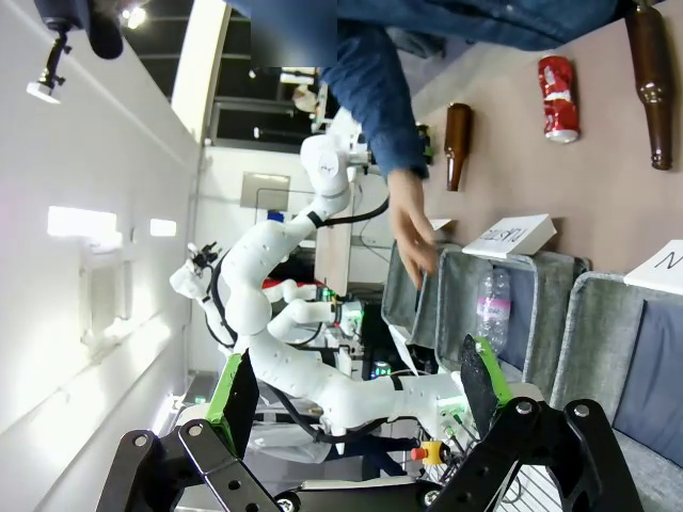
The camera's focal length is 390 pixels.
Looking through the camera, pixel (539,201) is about 0.57 meters away.
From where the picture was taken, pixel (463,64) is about 2.38 meters away.
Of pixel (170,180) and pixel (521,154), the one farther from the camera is pixel (170,180).
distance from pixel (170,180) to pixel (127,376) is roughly 2.23 meters
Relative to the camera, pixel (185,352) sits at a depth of 4.76 meters.
